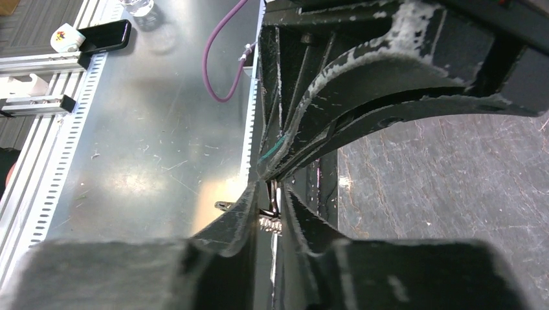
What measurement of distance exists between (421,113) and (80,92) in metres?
0.69

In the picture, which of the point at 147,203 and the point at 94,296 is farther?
the point at 147,203

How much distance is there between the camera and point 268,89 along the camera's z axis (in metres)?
0.14

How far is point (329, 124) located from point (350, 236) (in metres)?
0.33

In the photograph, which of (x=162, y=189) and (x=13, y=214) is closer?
(x=162, y=189)

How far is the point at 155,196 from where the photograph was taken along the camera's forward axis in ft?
1.54

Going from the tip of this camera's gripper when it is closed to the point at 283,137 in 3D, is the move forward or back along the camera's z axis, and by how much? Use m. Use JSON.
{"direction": "back", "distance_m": 0.018}

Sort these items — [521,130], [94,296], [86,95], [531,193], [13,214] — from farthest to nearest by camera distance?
1. [86,95]
2. [13,214]
3. [521,130]
4. [531,193]
5. [94,296]

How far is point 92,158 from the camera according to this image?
20.46 inches

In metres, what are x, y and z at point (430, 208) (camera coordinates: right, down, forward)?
(0.222, 0.076, 0.393)

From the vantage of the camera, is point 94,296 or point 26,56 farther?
point 26,56

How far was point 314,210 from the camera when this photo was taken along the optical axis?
420 mm

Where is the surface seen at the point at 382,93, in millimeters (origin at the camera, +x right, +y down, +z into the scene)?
(30, -17, 77)

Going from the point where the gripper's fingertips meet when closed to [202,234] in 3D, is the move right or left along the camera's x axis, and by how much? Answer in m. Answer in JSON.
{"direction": "left", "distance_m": 0.019}

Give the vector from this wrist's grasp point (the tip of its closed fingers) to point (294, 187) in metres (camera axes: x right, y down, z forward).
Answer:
(0.035, 0.032, 0.289)

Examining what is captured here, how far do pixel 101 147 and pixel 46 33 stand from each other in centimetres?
200.2

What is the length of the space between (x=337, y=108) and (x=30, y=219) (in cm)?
62.5

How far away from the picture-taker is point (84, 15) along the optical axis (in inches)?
26.64

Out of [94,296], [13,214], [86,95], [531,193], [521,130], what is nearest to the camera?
[94,296]

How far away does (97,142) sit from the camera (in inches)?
20.90

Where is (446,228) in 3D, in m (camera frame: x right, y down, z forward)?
(0.238, 0.101, 0.381)

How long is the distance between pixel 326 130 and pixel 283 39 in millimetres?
42

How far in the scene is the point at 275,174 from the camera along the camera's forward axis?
0.15 meters

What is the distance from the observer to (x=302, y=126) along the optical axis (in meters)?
0.11

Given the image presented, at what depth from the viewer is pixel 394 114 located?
0.300 ft

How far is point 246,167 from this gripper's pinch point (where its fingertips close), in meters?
0.31

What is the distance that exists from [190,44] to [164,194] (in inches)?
12.60
